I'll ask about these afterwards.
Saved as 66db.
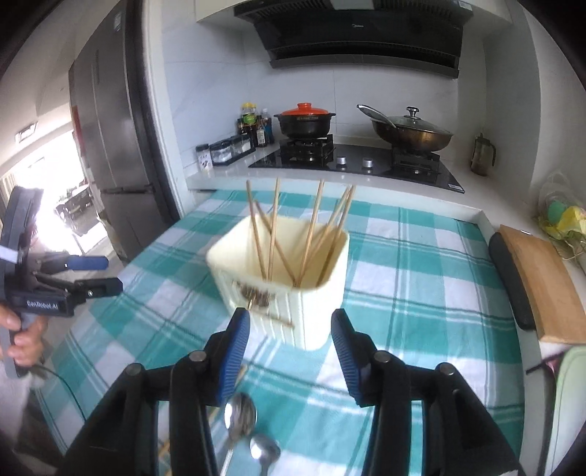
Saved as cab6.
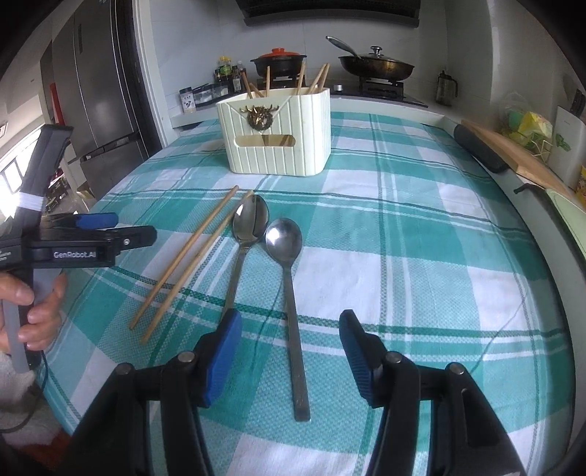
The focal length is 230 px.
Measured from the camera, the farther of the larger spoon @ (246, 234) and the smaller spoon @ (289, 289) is the larger spoon.
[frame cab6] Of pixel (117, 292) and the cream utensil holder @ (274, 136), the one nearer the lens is pixel (117, 292).
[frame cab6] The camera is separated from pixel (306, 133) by 27.3 centimetres.
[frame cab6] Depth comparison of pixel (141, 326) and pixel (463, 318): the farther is pixel (141, 326).
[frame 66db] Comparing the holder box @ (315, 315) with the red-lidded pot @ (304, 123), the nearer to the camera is the holder box.
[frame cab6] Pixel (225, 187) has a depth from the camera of 32.7 centimetres.
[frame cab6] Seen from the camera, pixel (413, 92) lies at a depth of 83.7 centimetres.
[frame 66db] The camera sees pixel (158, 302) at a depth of 37.9 centimetres.
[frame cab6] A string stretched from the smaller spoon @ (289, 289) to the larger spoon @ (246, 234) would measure 8.1 centimetres.
